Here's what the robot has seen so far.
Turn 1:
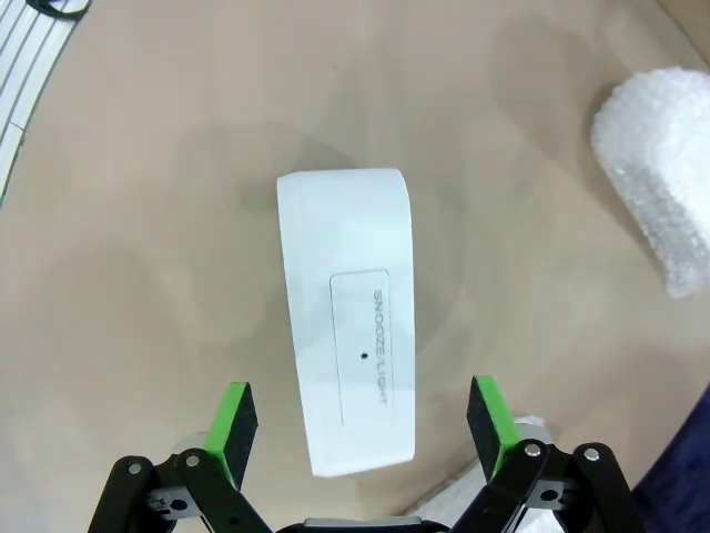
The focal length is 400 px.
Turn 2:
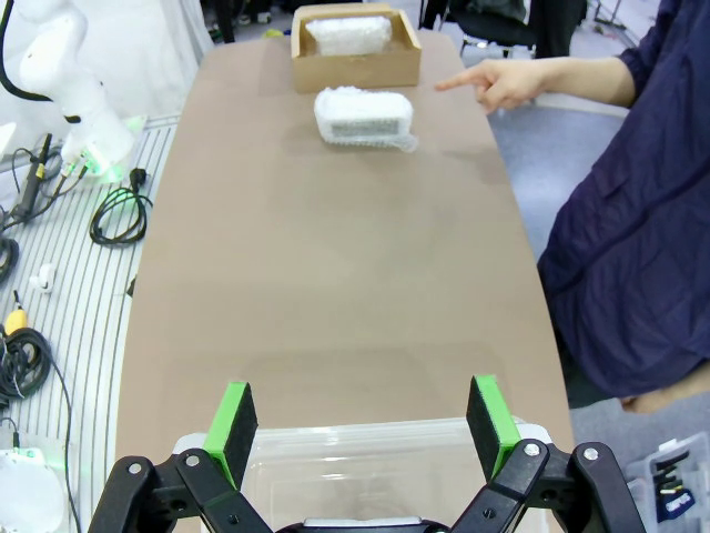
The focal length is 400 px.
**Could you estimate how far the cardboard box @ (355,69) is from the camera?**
The camera is 0.699 m from the cardboard box @ (355,69).

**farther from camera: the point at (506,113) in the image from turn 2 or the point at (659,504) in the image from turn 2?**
Looks like the point at (506,113) in the image from turn 2.

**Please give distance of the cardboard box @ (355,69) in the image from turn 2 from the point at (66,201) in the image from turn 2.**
Close to 0.756 m.

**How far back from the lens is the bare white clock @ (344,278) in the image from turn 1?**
0.144 m, roughly.

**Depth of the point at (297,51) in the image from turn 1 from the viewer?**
It's about 0.185 m away.

